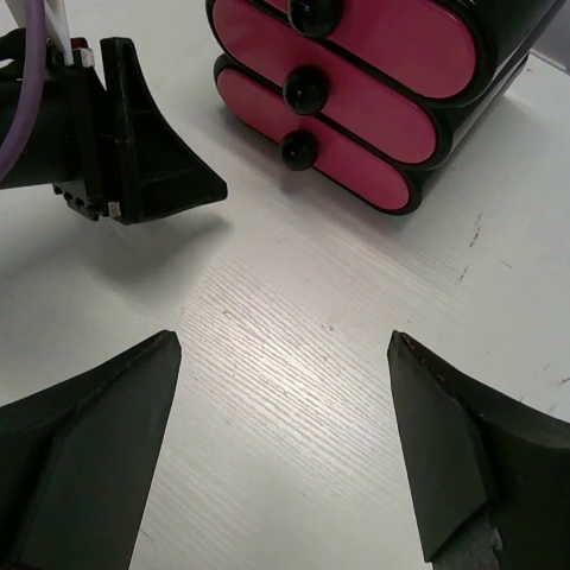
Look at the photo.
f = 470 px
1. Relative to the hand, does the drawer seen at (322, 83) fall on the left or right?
right
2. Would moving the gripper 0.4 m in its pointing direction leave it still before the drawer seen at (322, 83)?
No
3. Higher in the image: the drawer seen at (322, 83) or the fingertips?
The drawer seen at (322, 83)
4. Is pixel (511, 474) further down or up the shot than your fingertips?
Down
